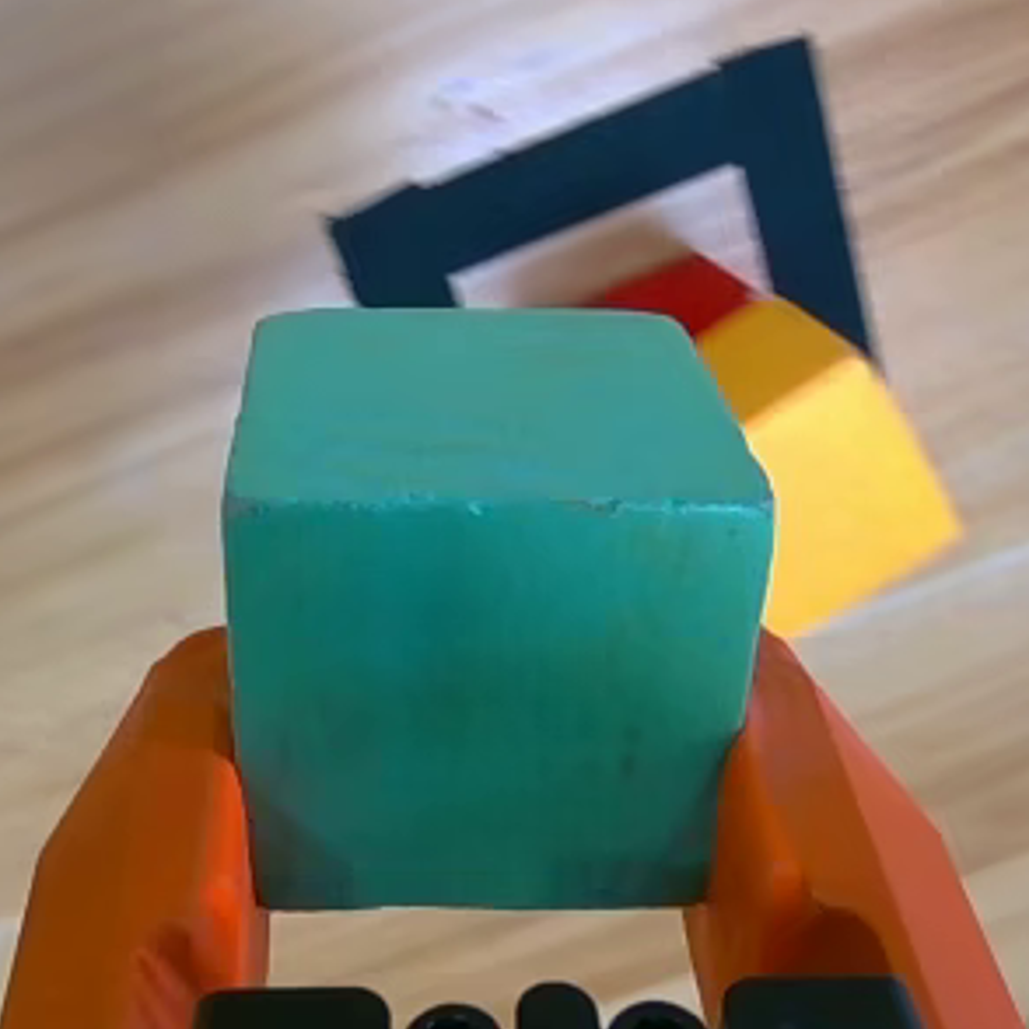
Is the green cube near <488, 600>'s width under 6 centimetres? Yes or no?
yes
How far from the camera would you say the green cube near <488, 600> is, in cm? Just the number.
10
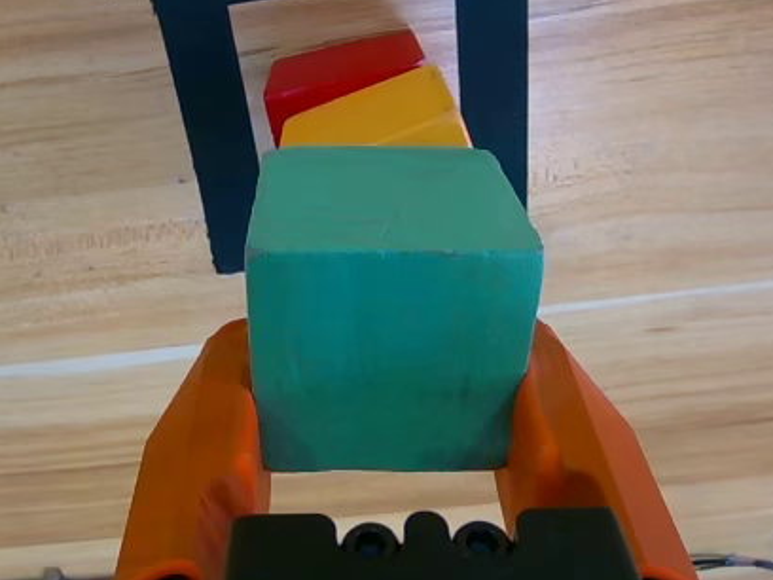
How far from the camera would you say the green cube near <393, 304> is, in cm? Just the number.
10
